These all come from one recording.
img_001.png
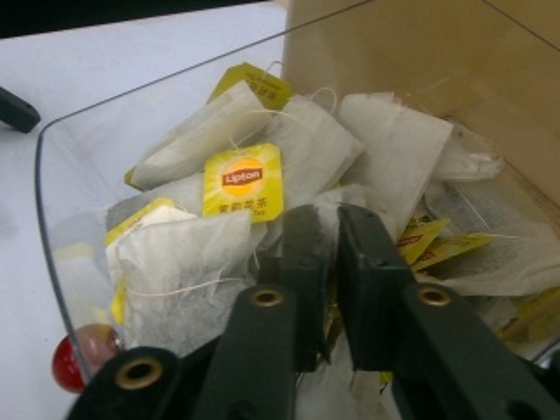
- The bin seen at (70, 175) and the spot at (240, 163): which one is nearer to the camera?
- The spot at (240, 163).
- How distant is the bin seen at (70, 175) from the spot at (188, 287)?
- 23.9 cm.
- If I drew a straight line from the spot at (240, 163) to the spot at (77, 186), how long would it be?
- 21.7 cm.
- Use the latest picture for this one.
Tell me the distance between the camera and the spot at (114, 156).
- 29.8 cm.
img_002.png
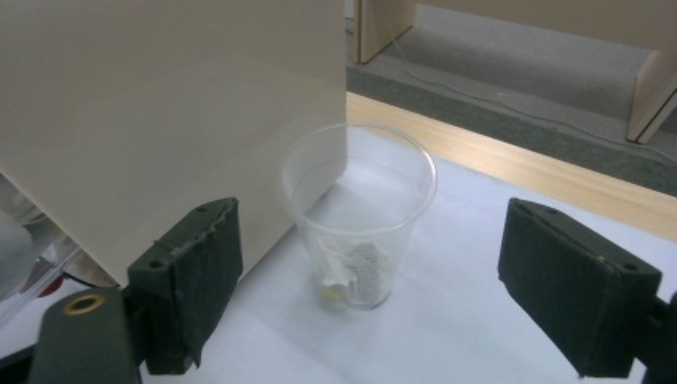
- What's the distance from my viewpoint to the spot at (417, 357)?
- 19.1 cm.
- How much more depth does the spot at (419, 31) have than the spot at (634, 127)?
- 66.4 cm.
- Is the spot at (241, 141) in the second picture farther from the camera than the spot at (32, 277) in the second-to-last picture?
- No.
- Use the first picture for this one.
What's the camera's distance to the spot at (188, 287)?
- 8.8 cm.
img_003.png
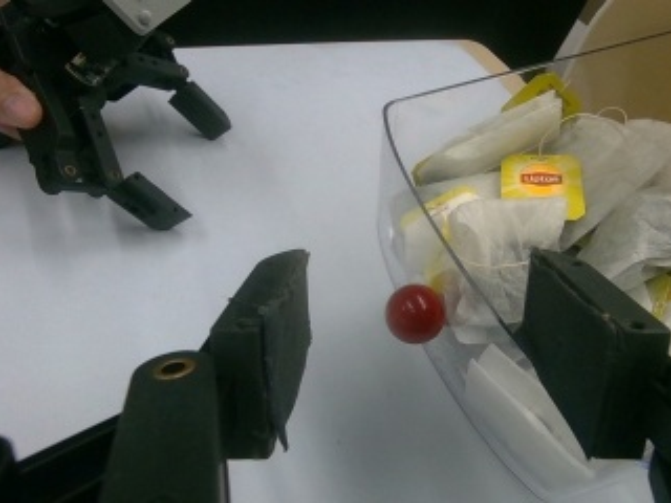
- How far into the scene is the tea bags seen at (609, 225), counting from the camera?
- 13.8 cm.
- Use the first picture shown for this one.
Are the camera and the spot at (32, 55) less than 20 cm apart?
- No.
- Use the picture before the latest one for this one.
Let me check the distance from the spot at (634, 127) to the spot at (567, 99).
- 27.6 cm.
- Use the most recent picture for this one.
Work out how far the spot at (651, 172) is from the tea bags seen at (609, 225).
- 2.7 cm.
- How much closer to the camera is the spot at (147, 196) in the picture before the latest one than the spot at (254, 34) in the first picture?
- 31.2 cm.
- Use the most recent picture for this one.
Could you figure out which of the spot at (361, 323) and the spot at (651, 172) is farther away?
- The spot at (361, 323).
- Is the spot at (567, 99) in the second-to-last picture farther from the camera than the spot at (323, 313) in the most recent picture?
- Yes.
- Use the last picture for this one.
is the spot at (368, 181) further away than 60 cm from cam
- No.
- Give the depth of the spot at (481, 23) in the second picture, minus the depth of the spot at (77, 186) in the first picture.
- 168.8 cm.
